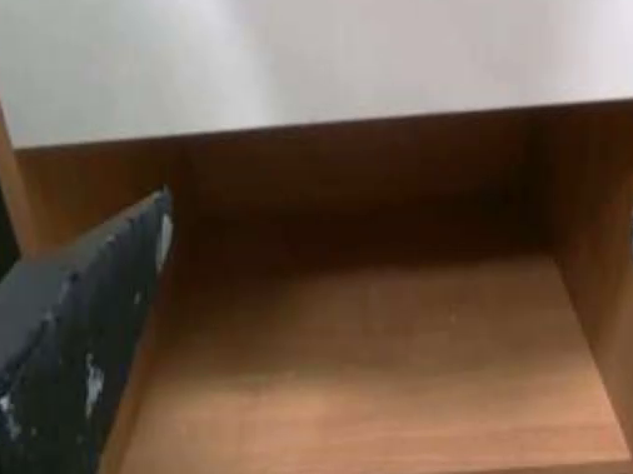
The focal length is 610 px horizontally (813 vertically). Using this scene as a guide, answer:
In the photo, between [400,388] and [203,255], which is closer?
[400,388]

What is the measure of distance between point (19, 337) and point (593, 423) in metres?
0.45

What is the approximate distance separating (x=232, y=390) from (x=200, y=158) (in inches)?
9.68

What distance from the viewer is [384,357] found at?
0.54 metres

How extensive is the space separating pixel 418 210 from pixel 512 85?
387 mm

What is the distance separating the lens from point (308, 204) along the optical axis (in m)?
0.71

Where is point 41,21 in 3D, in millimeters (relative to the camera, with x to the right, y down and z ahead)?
(-130, -77, 296)

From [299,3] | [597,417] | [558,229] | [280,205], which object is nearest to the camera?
[299,3]

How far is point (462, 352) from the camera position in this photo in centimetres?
52.5

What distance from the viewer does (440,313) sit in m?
0.56

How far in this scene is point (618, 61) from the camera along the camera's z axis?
292mm

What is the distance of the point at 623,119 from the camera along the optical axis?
0.40 metres

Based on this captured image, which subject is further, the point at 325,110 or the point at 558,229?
the point at 558,229

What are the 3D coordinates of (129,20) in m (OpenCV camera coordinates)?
(-0.087, -0.076, 0.291)

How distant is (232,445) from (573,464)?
0.843 ft

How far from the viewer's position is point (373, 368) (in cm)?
52.7

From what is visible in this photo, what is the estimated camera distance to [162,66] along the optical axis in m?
0.30

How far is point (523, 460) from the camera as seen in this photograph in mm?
435

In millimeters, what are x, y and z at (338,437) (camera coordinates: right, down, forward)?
(18, 117, 481)

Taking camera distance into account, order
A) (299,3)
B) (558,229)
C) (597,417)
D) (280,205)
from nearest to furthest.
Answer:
1. (299,3)
2. (597,417)
3. (558,229)
4. (280,205)

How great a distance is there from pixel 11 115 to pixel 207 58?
107mm

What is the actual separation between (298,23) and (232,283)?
37.2cm

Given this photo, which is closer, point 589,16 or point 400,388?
point 589,16
